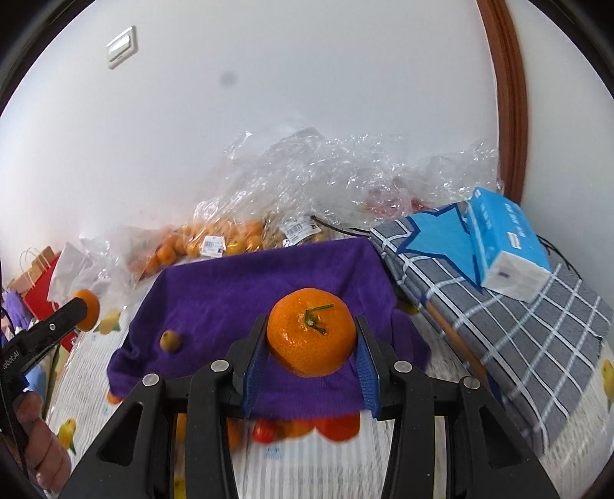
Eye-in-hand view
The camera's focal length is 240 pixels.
After rotating the image a quarter turn to the right, would the small orange fruit @ (310,328) sit above or below the blue tissue pack @ (510,257)? Answer: Above.
If the small orange fruit @ (310,328) is handed over to where the blue tissue pack @ (510,257) sits, which way does it travel in the image, left or right? Answer: Right.
Using a depth slice that isolates whichever of the small orange fruit @ (310,328) and the blue tissue pack @ (510,257) is nearer, would the slice contain the blue tissue pack @ (510,257)? Answer: No.
